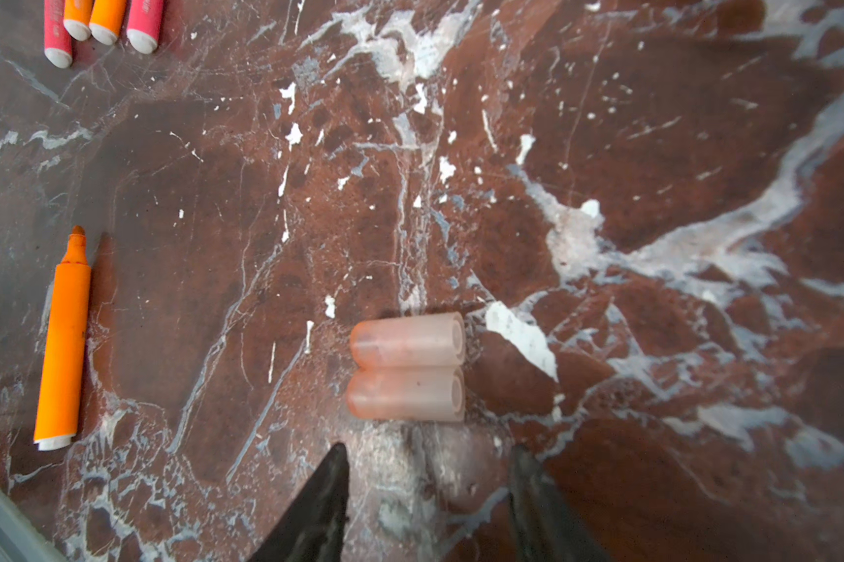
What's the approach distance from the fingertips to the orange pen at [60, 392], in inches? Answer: 3.0
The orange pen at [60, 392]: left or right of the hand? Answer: left
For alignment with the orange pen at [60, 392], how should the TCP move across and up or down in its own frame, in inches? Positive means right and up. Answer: -7.9, -2.1
